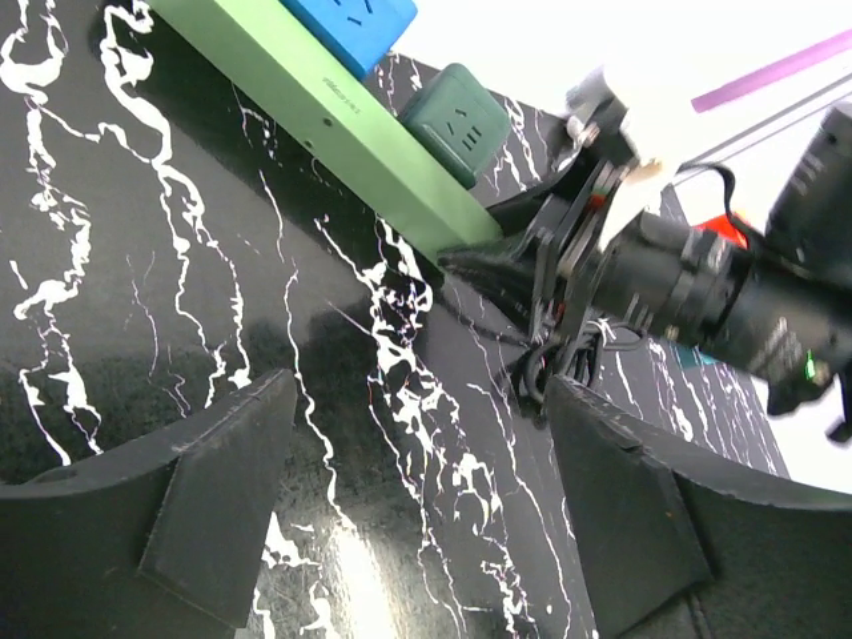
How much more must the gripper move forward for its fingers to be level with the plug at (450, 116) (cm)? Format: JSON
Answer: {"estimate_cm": 20.7}
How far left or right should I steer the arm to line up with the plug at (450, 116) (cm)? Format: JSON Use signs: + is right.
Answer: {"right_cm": 1.4}
